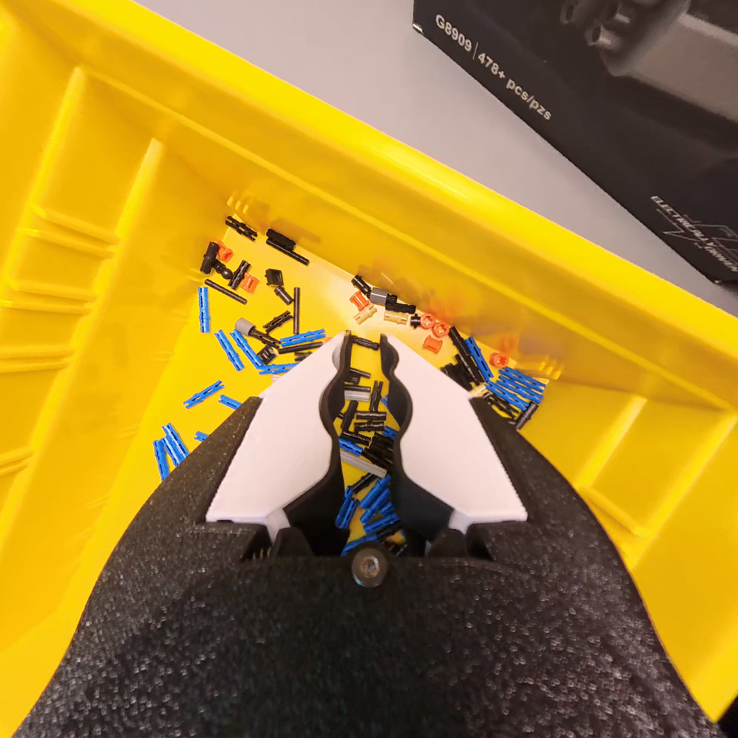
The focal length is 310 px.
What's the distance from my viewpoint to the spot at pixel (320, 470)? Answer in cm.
7.2 cm.
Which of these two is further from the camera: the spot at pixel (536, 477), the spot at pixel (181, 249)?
The spot at pixel (181, 249).
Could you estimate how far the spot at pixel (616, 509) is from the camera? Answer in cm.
9.7 cm.
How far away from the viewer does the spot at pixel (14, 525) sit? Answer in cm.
13.2 cm.
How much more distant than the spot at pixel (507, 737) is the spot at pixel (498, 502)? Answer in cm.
3.0 cm.
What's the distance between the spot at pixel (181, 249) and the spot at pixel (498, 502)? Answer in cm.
15.8 cm.
